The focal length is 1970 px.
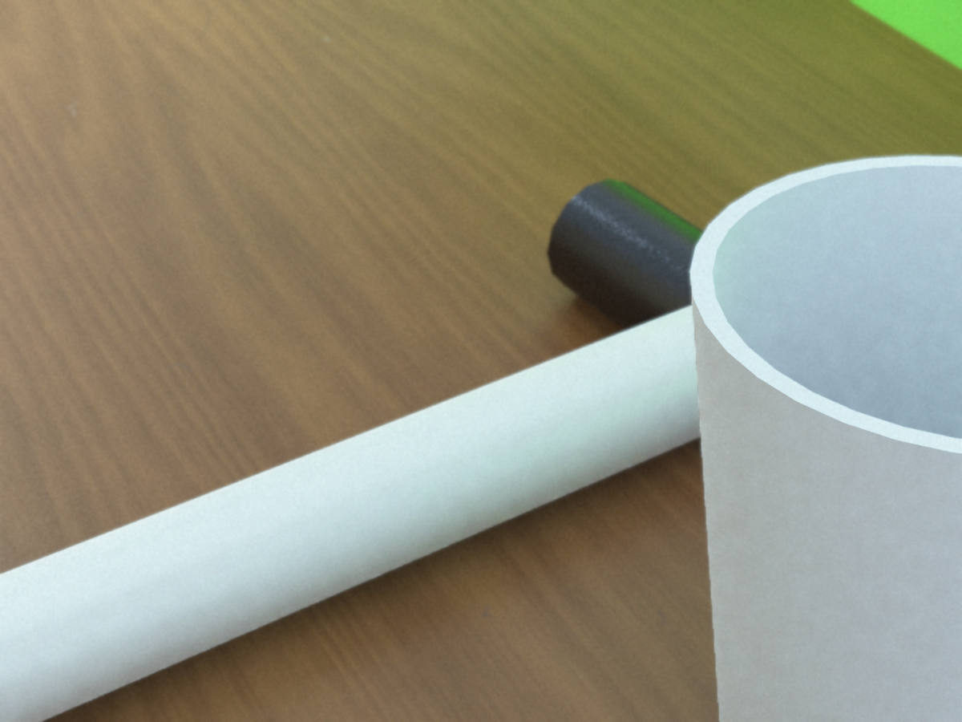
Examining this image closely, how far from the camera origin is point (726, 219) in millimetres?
278

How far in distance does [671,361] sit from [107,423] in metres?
0.116

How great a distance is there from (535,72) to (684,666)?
0.241 m

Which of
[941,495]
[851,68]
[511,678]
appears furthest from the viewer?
[851,68]

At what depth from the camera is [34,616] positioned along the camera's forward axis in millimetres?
316

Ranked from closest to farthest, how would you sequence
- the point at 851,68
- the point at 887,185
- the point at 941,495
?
the point at 941,495, the point at 887,185, the point at 851,68

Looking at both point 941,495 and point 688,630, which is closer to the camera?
point 941,495

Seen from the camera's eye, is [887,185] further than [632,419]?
No

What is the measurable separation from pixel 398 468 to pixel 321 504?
17 millimetres

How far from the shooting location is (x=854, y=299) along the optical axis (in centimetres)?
30.0

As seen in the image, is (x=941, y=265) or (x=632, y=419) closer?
(x=941, y=265)

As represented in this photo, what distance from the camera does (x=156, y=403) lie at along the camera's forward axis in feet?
1.338

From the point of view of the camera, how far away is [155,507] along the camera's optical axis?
0.379 meters

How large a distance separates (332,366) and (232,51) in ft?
0.537

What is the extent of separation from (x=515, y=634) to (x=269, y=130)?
20.5 cm

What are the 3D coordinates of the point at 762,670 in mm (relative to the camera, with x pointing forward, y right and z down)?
(276, 39, 43)

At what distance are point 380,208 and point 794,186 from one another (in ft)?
0.670

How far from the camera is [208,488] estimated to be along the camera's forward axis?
0.384 metres

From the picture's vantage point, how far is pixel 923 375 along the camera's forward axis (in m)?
0.308

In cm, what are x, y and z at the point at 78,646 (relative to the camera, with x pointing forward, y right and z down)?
(31.7, -6.5, 4.6)

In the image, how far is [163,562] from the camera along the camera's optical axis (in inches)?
12.87

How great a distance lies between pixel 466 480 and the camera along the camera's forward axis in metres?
0.354

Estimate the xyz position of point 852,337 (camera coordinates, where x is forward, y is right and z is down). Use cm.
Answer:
(30.3, 5.7, -0.4)
